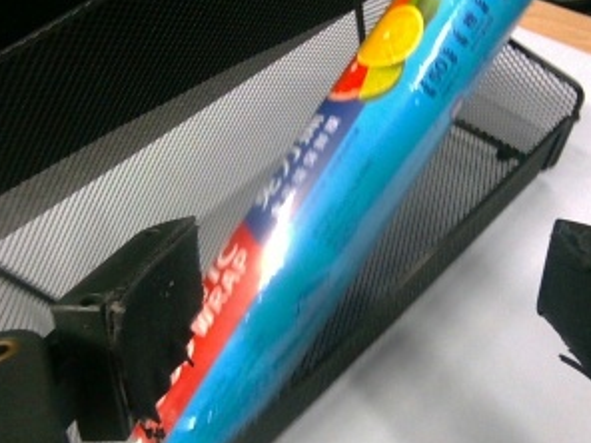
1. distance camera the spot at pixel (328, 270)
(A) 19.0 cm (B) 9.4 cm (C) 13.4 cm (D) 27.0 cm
A
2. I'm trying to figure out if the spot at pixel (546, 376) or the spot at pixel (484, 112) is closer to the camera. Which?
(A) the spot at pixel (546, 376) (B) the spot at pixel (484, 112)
A
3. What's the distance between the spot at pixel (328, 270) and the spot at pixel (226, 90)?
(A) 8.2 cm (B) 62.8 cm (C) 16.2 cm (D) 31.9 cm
C
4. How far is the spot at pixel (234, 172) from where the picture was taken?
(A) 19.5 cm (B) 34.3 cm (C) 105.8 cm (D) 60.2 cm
B
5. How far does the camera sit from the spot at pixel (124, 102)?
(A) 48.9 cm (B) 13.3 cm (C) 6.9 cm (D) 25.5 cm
D
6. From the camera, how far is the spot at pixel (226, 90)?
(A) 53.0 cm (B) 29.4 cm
B
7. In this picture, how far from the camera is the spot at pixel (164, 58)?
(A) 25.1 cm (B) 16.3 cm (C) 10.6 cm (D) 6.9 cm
A
